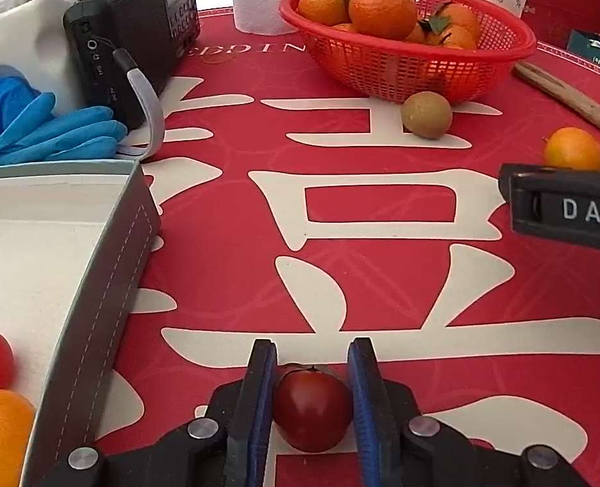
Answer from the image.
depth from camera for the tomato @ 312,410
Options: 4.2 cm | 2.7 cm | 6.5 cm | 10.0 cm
10.0 cm
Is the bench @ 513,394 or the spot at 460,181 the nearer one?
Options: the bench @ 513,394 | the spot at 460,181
the bench @ 513,394
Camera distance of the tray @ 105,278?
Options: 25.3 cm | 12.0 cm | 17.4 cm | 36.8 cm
12.0 cm
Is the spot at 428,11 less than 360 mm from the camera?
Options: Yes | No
Yes
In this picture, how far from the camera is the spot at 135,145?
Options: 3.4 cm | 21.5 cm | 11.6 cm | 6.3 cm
21.5 cm
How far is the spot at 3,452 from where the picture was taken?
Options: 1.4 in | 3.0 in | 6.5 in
3.0 in
